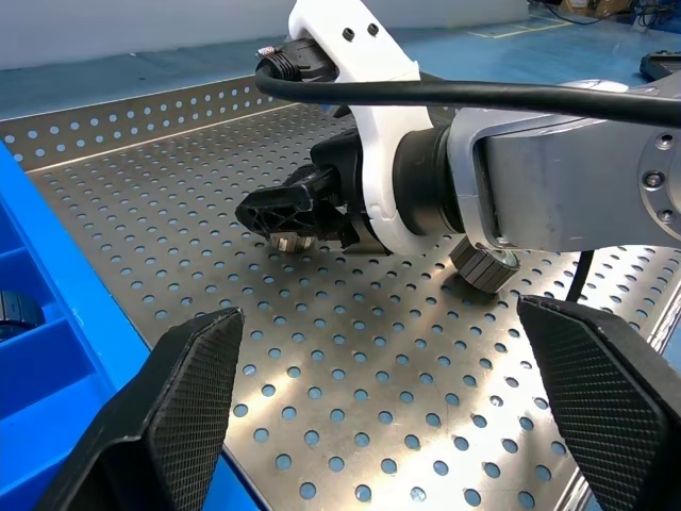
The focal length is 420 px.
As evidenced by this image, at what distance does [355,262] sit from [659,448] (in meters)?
0.200

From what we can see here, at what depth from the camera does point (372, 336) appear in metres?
0.214

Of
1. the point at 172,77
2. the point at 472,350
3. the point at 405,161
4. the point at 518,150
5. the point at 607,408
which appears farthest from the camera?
the point at 172,77

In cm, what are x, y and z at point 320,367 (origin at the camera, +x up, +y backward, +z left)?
(-5.1, -19.8, 1.0)

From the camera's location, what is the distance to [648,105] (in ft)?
0.290

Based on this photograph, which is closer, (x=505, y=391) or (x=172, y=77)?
(x=505, y=391)

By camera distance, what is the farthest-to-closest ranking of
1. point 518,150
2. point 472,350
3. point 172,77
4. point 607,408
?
point 172,77
point 472,350
point 518,150
point 607,408

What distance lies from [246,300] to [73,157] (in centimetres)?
21.3

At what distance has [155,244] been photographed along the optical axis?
0.844 feet

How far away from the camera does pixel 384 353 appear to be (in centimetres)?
20.6

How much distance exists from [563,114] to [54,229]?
185 mm

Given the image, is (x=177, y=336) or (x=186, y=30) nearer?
(x=177, y=336)

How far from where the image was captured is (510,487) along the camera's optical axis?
0.164 metres

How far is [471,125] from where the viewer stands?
147 millimetres

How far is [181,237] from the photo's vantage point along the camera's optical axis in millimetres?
264

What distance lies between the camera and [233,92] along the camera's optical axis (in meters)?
0.395

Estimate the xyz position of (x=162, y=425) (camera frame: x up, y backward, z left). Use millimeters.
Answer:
(-25, -63, 27)

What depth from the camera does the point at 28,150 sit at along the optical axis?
0.998 feet

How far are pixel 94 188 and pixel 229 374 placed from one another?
0.264 metres

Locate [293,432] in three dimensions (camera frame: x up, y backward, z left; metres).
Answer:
(-0.072, -0.173, 0.020)

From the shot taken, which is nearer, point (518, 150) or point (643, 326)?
point (518, 150)

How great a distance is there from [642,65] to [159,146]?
29.25 inches

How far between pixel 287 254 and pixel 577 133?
0.565ft
